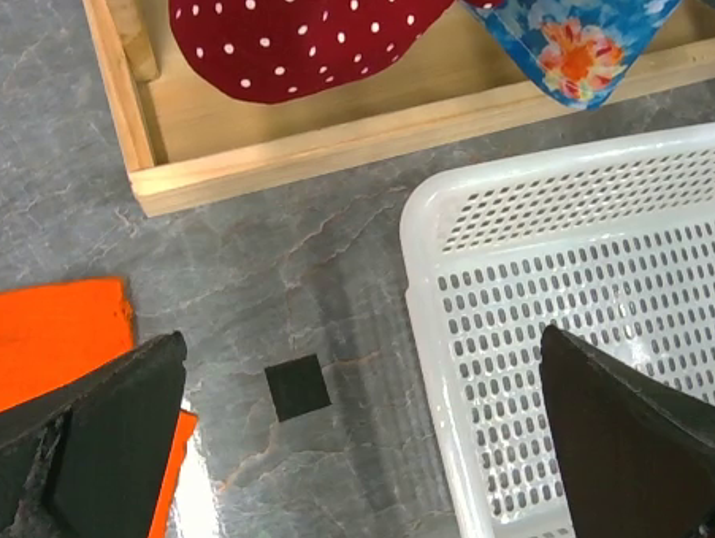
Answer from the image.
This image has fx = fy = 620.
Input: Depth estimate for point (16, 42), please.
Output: 43.7 cm.
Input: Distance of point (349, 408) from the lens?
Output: I'd say 42.6 cm.
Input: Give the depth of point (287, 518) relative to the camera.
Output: The depth is 40.7 cm.
